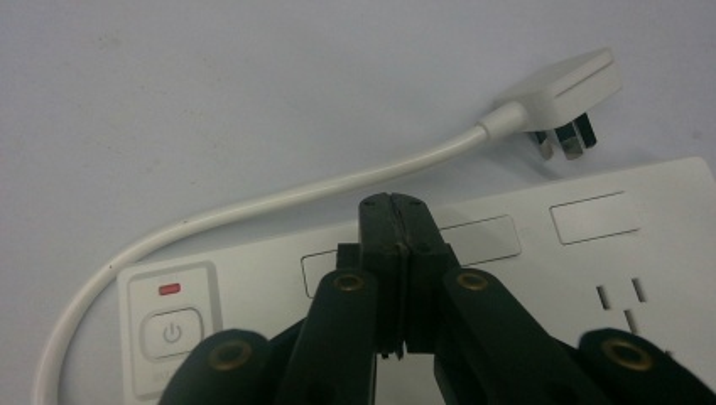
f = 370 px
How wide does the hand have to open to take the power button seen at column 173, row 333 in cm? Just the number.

1.3

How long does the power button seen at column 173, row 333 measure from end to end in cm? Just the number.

1.9

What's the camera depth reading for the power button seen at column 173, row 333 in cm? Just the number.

11.6

